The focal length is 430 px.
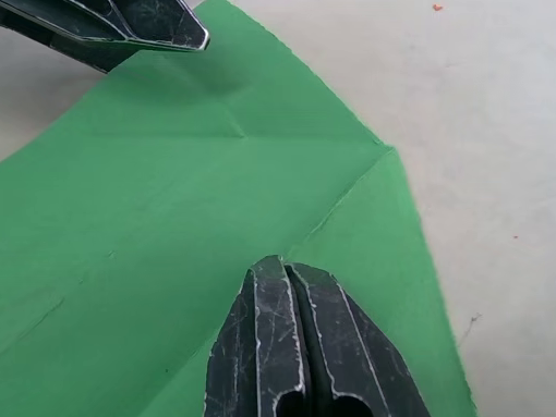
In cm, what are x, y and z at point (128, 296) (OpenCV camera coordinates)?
(-3.7, 2.2, 10.2)

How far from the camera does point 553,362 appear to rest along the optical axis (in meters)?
0.10

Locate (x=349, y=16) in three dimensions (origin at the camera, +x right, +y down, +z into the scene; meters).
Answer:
(0.029, -0.079, 0.181)

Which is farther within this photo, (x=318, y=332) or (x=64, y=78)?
(x=64, y=78)

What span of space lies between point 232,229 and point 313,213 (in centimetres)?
2.2

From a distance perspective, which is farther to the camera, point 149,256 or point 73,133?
point 73,133

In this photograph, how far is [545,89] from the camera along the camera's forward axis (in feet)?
0.51

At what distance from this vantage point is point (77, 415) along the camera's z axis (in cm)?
8.8

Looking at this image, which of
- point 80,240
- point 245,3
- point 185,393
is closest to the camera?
point 185,393

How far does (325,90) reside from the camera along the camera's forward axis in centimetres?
15.2

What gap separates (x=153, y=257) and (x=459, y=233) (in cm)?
8.3

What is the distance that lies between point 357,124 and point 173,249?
0.07m

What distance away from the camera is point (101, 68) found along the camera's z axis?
151 millimetres

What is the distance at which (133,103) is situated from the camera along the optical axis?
0.14 meters

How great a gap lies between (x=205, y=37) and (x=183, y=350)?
3.49 inches

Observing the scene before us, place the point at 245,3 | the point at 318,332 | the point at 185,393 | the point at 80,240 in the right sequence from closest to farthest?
the point at 318,332, the point at 185,393, the point at 80,240, the point at 245,3

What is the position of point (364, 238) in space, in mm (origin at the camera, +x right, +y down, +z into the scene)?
(22, 8, 112)

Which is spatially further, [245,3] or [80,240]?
[245,3]

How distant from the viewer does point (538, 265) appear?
0.11 meters

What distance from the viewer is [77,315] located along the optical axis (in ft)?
0.33

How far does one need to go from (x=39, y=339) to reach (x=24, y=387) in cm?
1.1

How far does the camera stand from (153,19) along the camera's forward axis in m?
0.12

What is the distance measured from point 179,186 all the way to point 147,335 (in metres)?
0.04
